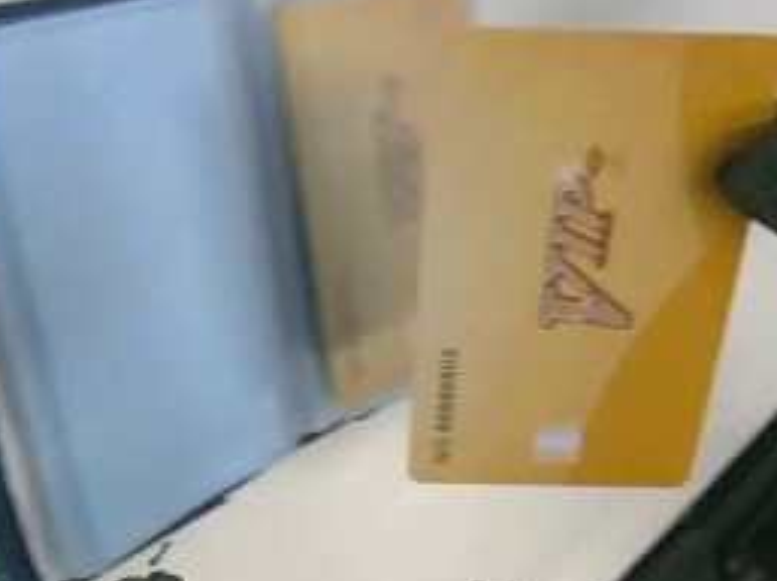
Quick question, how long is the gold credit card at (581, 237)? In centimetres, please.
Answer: My estimate is 7.8 centimetres.
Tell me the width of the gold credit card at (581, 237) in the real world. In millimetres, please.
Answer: Roughly 52 millimetres.
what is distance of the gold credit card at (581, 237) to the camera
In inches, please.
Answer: It's 7.6 inches away.
